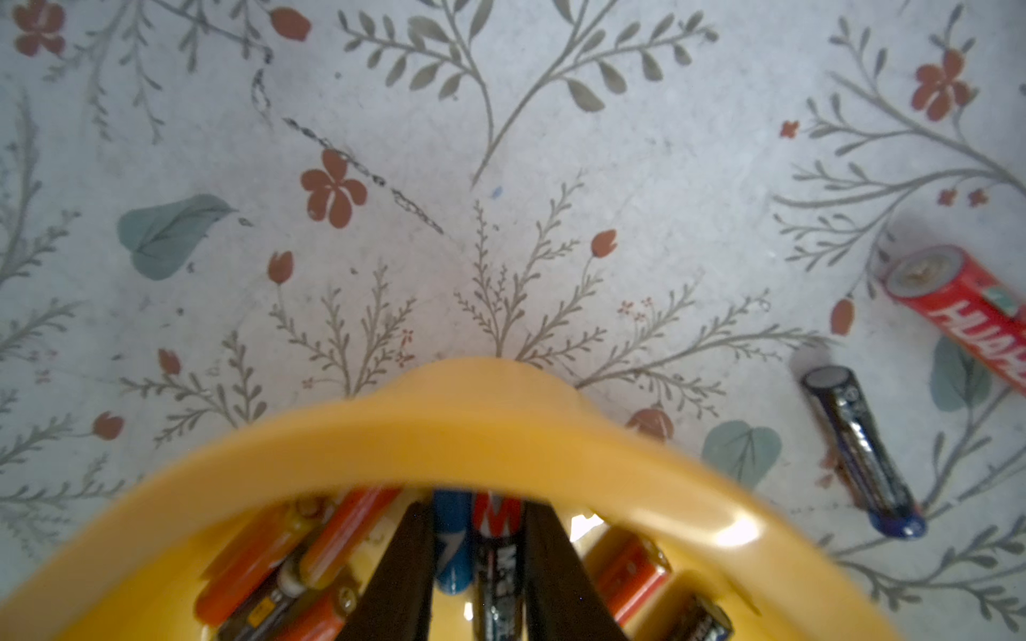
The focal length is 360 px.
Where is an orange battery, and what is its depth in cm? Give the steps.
Location: (261, 546)
Opposite edges: (238, 536), (273, 571)
Span in the image = √((273 - 238)² + (571 - 536)²) = 49 px
True span ≈ 1.4 cm
Distance from the camera = focal length · true span / span in the image = 360 · 1.4 / 49 = 10.3 cm
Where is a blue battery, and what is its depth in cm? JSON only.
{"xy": [454, 503], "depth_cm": 8.7}
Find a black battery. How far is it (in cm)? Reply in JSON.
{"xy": [831, 385], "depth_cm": 8.7}
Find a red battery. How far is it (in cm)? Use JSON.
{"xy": [632, 577], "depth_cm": 9.4}
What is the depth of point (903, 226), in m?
0.08
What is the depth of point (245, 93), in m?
0.09
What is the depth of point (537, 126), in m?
0.09
